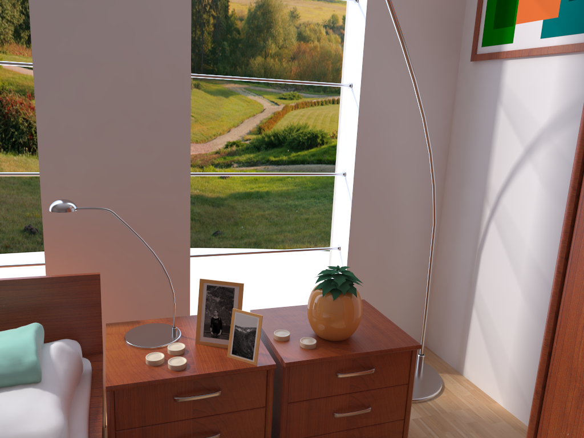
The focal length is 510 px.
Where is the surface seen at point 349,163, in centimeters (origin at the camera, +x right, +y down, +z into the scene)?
(25, -24, 216)

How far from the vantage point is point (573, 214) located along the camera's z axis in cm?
113

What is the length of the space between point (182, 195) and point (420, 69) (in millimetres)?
1113

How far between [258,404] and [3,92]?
308 centimetres

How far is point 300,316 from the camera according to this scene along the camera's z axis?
1700mm

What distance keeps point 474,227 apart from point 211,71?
2.41 meters

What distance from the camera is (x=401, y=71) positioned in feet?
6.88

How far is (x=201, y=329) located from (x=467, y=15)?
1.67 metres

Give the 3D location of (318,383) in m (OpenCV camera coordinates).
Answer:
(0.08, 0.48, 1.47)

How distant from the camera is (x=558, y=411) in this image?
1184 millimetres

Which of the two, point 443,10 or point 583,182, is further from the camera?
point 443,10

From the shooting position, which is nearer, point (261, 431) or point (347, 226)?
point (261, 431)

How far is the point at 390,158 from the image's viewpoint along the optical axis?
7.13 ft

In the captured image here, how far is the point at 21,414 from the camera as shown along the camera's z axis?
1.17 metres

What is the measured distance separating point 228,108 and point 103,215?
2167 millimetres

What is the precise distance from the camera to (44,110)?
169 centimetres

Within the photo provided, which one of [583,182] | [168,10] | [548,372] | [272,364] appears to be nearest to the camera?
[583,182]

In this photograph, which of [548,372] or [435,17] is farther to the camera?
[435,17]

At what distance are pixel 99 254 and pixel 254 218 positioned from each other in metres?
2.23

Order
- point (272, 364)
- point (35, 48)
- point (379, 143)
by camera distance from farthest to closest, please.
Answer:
point (379, 143)
point (35, 48)
point (272, 364)

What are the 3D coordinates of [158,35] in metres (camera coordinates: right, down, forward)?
(-0.46, -0.64, 1.76)

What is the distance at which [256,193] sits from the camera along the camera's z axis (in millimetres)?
3997

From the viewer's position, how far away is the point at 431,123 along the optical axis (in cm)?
220
